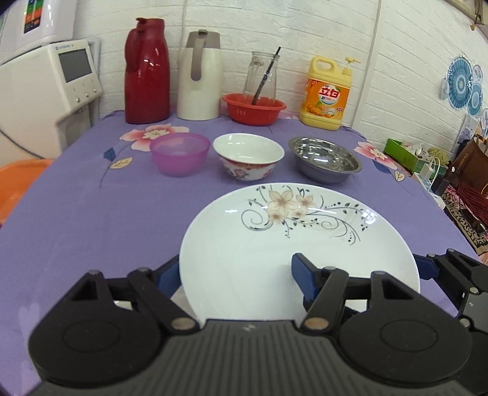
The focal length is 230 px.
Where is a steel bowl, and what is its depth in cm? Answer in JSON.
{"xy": [326, 158], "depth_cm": 43.7}
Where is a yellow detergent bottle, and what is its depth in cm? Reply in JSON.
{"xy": [326, 94], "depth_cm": 62.4}
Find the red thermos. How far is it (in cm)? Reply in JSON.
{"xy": [148, 72], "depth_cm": 47.7}
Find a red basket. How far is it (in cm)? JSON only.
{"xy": [254, 108], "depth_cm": 55.0}
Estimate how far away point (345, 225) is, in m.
0.201
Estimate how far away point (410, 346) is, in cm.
4.1
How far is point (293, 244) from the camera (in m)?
0.197
